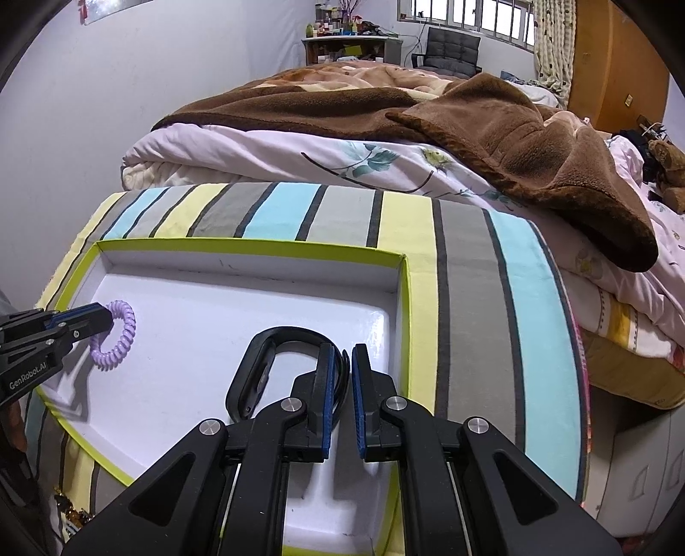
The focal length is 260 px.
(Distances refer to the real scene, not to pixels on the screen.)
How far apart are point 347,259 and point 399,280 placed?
3.1cm

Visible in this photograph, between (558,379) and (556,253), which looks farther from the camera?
(556,253)

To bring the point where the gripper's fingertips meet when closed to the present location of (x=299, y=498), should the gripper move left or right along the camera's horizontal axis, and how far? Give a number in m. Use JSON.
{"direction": "left", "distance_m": 0.021}

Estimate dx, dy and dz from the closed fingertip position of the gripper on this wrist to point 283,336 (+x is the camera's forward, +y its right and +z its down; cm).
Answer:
(1.0, -3.2, -1.0)

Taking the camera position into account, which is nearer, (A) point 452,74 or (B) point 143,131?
(B) point 143,131

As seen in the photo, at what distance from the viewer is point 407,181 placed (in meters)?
0.342

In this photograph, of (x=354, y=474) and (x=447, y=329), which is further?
(x=447, y=329)

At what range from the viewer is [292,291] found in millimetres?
165

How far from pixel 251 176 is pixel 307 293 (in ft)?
1.111

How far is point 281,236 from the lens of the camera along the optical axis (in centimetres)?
19.1

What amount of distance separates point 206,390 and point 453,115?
54.0 cm

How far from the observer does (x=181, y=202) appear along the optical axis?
9.19 inches

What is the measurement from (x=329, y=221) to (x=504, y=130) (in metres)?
0.390

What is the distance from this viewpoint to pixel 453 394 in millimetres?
125

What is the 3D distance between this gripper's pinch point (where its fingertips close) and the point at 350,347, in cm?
1.5

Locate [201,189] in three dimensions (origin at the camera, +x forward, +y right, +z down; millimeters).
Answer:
(248, -154, -109)

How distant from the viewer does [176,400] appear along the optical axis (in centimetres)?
12.3

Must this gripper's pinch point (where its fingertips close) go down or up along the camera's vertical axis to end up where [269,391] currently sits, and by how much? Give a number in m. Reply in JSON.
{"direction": "down", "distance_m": 0.019}

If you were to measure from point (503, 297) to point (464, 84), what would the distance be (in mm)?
532

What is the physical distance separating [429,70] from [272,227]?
7.117ft

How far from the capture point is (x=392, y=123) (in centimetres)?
39.9

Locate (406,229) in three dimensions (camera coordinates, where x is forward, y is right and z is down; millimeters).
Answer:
(197, 51, -45)

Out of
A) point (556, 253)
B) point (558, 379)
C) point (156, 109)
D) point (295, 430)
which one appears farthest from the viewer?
point (156, 109)

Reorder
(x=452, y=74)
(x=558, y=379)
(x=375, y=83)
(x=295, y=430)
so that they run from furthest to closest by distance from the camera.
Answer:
1. (x=452, y=74)
2. (x=375, y=83)
3. (x=558, y=379)
4. (x=295, y=430)

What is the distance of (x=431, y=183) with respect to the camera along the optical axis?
0.332 meters

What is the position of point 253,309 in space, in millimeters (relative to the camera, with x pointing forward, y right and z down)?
(158, -54, 14)

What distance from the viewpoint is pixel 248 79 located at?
1.273m
